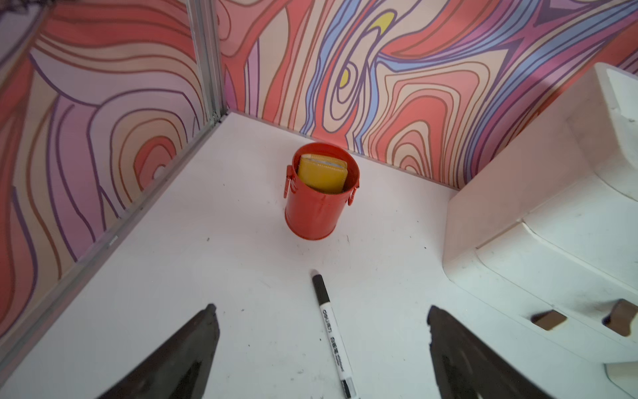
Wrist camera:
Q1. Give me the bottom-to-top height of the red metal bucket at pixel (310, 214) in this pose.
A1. 10 cm

